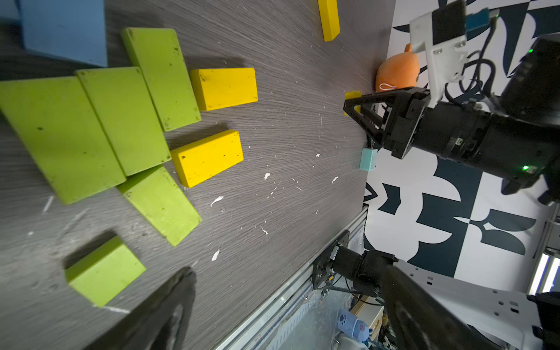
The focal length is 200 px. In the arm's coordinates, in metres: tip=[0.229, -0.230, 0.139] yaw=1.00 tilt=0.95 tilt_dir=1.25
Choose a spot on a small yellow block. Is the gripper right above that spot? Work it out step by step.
Small yellow block: pixel (203, 158)
Where the gripper would land: (176, 213)
Gap right in the image: about 0.027 m
Gap up in the image: about 0.038 m
Image right, in the arm's axes = (cos(yaw), sin(yaw)) = (cos(1.00), sin(1.00)) = (0.540, 0.841)
Image up, in the arm's axes = (-sin(yaw), cos(yaw)) = (-0.841, 0.540)
Move = gap right * image right + gap up * image up = 0.027 * (0.540, 0.841) + 0.038 * (-0.841, 0.540) = (-0.017, 0.043) m
Goal = tip + move = (0.229, -0.230) + (-0.017, 0.043) = (0.212, -0.187) m
Distance to move = sqrt((-0.017)^2 + 0.043^2) = 0.046 m
Lined up (within 0.02 m)? 0.046 >= 0.02, so no
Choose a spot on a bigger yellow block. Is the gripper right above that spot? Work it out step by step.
Bigger yellow block: pixel (329, 17)
Where the gripper would land: (176, 213)
Gap right in the image: about 0.243 m
Gap up in the image: about 0.197 m
Image right, in the arm's axes = (cos(yaw), sin(yaw)) = (cos(1.00), sin(1.00)) = (0.540, 0.841)
Image up, in the arm's axes = (-sin(yaw), cos(yaw)) = (-0.841, 0.540)
Move = gap right * image right + gap up * image up = 0.243 * (0.540, 0.841) + 0.197 * (-0.841, 0.540) = (-0.034, 0.311) m
Goal = tip + move = (0.229, -0.230) + (-0.034, 0.311) = (0.195, 0.081) m
Distance to move = sqrt((-0.034)^2 + 0.311^2) = 0.313 m
Lined up (within 0.02 m)? 0.313 >= 0.02, so no
